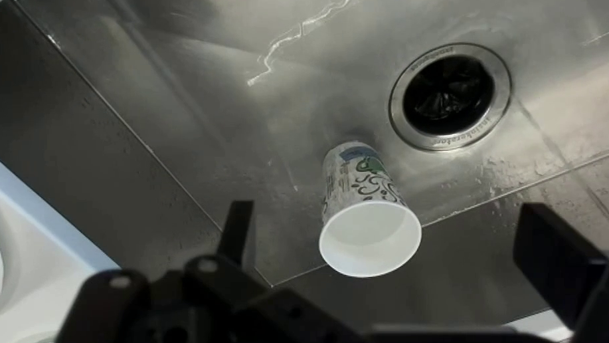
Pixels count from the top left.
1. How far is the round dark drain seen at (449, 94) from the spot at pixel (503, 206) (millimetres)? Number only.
154
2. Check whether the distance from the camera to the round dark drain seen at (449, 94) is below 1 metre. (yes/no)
yes
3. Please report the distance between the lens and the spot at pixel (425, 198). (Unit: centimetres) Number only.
53.6
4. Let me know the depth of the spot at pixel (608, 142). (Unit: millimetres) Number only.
503
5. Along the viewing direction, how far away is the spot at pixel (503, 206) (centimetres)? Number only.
54.1
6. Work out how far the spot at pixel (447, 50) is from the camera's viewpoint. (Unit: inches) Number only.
17.3
